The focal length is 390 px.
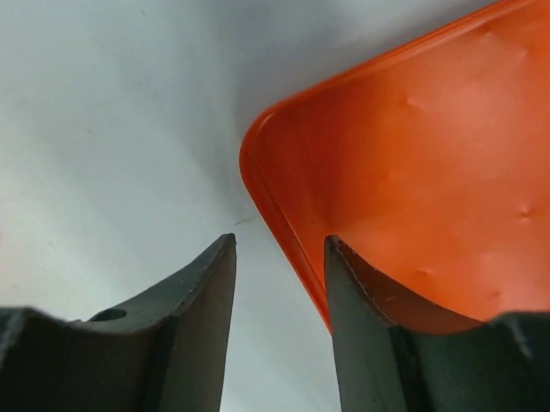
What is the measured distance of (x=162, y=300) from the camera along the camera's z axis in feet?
0.282

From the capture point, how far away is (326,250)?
0.483ft

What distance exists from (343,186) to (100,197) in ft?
0.348

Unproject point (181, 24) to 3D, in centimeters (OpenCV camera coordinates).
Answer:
(-3.2, -6.2, 13.2)

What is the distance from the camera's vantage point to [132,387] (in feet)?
0.189

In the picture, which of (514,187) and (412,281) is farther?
(412,281)

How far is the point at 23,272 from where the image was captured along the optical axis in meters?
0.203

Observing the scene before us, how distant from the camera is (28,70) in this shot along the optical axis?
0.147 meters

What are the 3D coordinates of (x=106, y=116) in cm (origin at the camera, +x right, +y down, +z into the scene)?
(-6.6, -3.5, 15.3)

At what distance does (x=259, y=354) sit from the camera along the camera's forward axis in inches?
8.28

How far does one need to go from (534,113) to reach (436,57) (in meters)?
0.039

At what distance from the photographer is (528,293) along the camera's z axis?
164 millimetres

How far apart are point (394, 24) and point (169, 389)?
0.392 feet

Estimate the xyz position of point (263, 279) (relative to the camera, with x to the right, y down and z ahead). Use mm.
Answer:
(-5, 34, 184)

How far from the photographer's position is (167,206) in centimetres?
17.0

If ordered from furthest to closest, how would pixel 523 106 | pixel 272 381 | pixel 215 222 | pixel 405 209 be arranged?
pixel 272 381
pixel 215 222
pixel 405 209
pixel 523 106

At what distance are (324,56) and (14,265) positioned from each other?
0.185 metres

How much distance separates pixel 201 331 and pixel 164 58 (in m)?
0.097

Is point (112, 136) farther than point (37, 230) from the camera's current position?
No

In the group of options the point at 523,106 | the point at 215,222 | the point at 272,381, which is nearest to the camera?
the point at 523,106

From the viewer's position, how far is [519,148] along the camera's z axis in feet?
0.438

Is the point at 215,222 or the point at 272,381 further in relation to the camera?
the point at 272,381

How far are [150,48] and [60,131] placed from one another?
0.055 metres
